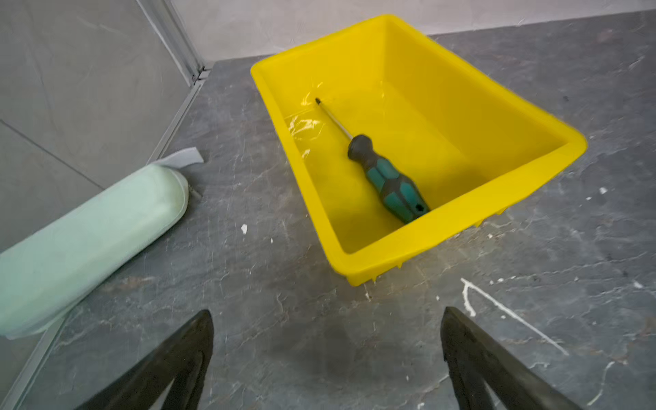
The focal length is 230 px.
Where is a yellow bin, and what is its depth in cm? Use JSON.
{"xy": [426, 235], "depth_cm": 12.7}
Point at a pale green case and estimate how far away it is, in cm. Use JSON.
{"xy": [82, 231], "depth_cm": 21.3}
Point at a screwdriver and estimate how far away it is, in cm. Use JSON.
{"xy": [387, 180], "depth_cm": 19.6}
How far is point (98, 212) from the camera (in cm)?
22.1
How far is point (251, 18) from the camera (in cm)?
39.4
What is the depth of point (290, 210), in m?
0.240
